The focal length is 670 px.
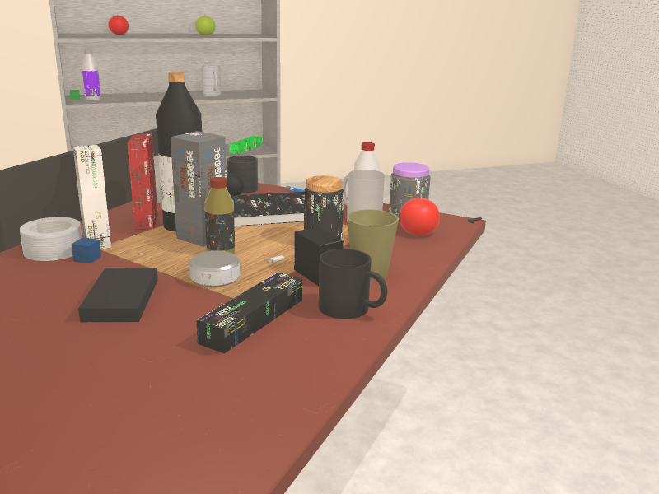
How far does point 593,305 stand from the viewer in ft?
8.82

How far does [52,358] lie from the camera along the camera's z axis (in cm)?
90.0

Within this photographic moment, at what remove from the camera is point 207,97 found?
2.73m

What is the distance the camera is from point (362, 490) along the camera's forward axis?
167.0cm

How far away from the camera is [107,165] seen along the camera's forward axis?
5.287 ft

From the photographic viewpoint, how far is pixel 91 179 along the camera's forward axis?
1207 mm

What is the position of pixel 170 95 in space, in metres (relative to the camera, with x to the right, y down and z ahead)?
(-0.304, -0.291, 1.276)

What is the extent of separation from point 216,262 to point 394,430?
0.99 metres

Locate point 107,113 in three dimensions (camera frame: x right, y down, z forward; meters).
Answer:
(-0.929, -0.560, 2.782)

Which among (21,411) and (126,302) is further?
(126,302)

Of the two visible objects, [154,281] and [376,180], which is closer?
[154,281]

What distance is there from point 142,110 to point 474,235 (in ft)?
6.19

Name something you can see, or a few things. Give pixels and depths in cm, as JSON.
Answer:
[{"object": "mug", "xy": [347, 284], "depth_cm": 100.7}, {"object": "jar", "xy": [324, 204], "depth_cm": 124.3}, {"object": "box", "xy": [142, 181], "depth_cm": 133.2}, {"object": "cube", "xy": [86, 250], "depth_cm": 119.2}]

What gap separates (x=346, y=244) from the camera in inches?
51.92

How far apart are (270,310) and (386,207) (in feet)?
2.02

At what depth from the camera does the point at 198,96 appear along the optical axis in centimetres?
274.7

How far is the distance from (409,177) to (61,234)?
699 mm

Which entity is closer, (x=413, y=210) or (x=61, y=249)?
(x=61, y=249)
